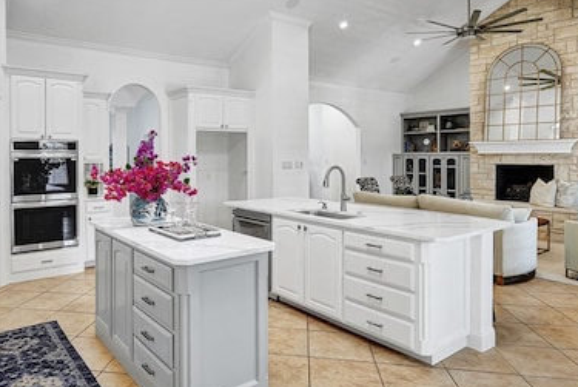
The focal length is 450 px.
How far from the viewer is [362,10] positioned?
21.5ft

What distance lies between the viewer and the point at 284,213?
373 centimetres

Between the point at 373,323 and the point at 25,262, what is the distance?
137 inches

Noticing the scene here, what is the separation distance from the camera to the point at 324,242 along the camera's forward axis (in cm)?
342

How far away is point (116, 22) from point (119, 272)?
11.7ft

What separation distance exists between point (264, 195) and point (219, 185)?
2.80 ft

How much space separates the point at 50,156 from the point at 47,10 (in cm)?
161

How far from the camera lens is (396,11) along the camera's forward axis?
6.86 meters

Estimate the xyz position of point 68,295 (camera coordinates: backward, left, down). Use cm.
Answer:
(-407, 207, 95)

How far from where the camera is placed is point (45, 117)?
4.38 m

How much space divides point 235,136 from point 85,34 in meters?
2.43

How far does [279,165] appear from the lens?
6096 mm

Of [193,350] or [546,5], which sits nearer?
[193,350]

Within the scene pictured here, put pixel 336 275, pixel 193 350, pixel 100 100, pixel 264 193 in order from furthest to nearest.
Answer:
1. pixel 264 193
2. pixel 100 100
3. pixel 336 275
4. pixel 193 350

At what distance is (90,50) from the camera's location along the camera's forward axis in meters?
5.25

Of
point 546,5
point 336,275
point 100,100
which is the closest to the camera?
point 336,275

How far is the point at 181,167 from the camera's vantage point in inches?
107

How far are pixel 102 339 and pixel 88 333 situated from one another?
231 millimetres

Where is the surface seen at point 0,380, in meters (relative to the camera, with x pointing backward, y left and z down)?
(-2.53, 1.69, 1.09)

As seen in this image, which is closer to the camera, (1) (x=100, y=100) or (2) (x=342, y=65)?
(1) (x=100, y=100)

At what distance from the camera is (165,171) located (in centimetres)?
268

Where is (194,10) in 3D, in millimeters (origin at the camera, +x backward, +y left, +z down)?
(-5314, 1150, -2232)
